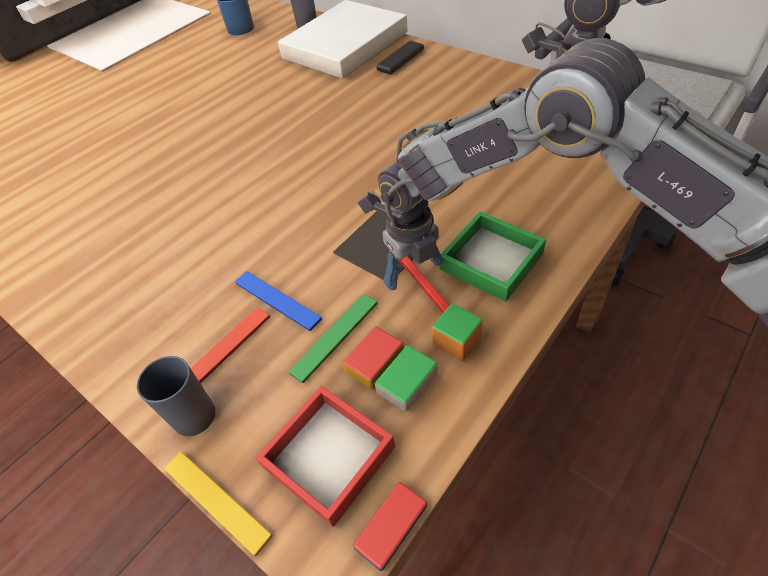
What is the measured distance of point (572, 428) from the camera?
1.473m

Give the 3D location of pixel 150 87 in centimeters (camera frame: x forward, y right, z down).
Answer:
(138.9, -61.4, -52.8)

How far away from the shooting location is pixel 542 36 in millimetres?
724

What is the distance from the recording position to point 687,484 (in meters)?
1.352

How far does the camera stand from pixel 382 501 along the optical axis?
0.662 metres

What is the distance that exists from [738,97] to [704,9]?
0.855ft

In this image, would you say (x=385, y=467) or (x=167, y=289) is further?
(x=167, y=289)

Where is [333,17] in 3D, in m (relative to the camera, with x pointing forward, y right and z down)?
(1.446, -0.138, -0.741)

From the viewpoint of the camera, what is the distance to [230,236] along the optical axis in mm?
997

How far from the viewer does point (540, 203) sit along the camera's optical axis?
97.7 cm

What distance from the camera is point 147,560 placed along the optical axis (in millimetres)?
1354

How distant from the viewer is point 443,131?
59.1 cm

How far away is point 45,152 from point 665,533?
1.740 m

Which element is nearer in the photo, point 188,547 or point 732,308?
point 188,547

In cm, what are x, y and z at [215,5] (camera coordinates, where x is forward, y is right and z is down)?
(169.0, -54.0, -90.5)

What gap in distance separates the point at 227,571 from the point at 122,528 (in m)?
0.328

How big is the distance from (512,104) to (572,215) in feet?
1.629

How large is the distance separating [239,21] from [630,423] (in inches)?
62.25

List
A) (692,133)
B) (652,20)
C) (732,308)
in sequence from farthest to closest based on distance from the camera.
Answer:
(732,308)
(652,20)
(692,133)

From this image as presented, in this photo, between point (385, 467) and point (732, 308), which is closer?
point (385, 467)

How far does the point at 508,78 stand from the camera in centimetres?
125.8

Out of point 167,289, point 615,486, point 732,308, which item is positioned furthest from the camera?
point 732,308

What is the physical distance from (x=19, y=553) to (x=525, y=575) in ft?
4.288
